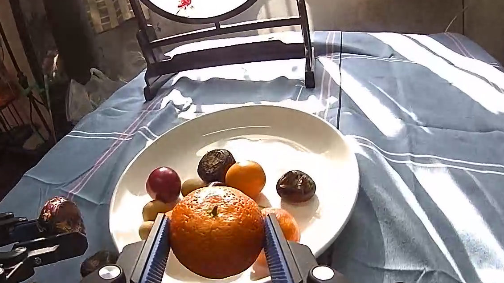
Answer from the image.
[request] Would the dark wrinkled fruit at (296, 187) make it through a 2cm-wide passage? (Y/N)
[reply] N.
[request] distance from the white plate at (283, 139) to the dark wrinkled fruit at (296, 187) (centimeters)? A rough figure will do. Just the number.
[reply] 10
